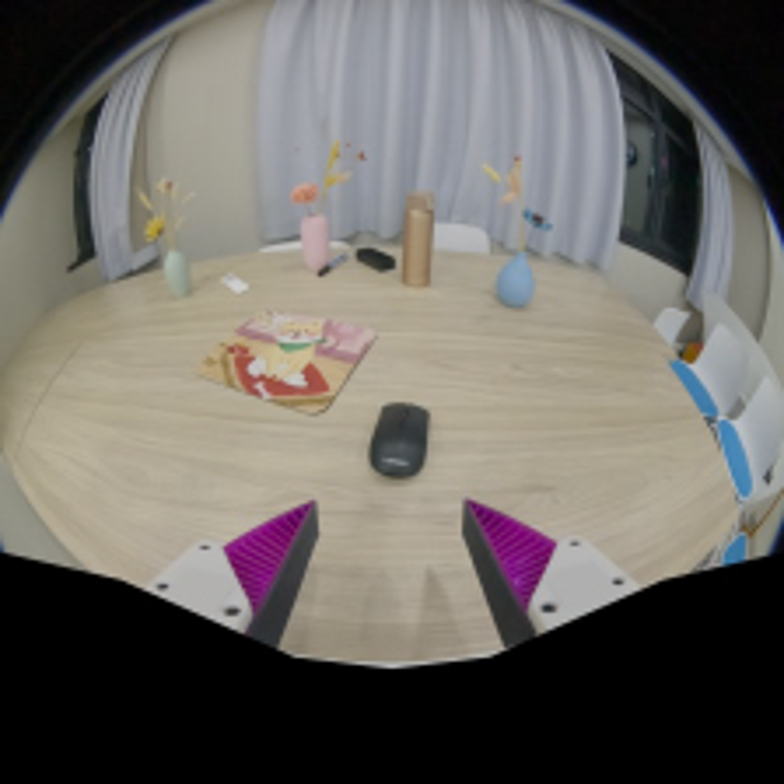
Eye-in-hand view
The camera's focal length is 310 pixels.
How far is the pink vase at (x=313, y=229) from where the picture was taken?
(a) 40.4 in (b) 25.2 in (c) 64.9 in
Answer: (b) 25.2 in
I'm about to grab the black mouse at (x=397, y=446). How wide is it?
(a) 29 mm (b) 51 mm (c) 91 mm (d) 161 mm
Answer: (b) 51 mm
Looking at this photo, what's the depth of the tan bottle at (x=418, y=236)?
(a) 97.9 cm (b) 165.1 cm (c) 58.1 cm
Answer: (c) 58.1 cm
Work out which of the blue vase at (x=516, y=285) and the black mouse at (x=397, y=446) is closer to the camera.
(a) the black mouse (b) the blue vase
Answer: (a) the black mouse
